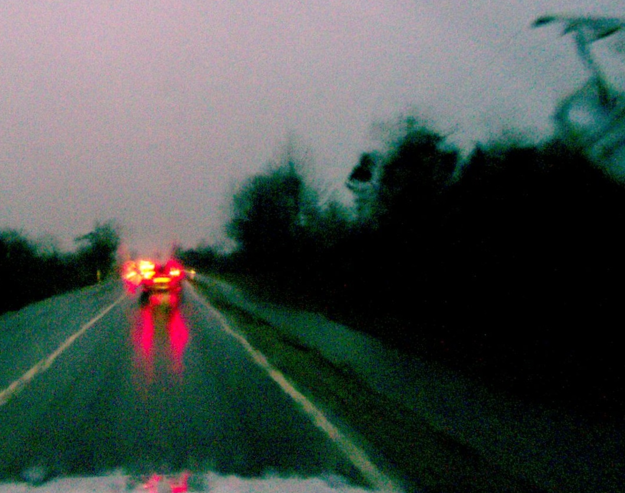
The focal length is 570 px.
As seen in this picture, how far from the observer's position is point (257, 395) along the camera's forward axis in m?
6.48

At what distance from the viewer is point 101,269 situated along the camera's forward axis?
48789 millimetres

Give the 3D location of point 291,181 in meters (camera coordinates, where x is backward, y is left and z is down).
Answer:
(-53.45, 2.23, -5.75)

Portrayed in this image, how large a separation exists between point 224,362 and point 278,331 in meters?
5.12

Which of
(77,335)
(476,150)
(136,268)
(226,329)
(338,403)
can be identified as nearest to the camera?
(338,403)

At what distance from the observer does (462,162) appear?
22.7 m

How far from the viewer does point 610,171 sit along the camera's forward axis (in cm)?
1939

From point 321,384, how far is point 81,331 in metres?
6.45

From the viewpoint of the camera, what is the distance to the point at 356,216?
115ft

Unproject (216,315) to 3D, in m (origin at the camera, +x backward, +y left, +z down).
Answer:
(-16.08, 2.73, 1.95)

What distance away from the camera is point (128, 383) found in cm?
676

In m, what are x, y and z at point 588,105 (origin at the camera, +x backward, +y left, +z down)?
(-31.32, -12.19, -6.40)

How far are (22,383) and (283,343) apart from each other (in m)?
5.82

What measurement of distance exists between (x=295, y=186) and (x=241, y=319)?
1504 inches

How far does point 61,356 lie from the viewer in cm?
879

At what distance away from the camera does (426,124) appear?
29.1 m

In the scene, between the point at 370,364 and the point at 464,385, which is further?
the point at 370,364

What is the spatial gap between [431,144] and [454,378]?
897 inches

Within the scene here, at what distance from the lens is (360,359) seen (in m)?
10.2

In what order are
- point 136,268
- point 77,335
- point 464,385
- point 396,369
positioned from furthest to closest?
point 136,268 > point 77,335 > point 396,369 > point 464,385

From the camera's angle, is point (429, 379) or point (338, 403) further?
point (429, 379)

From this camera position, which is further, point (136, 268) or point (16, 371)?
point (136, 268)

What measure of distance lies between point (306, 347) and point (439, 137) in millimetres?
21171
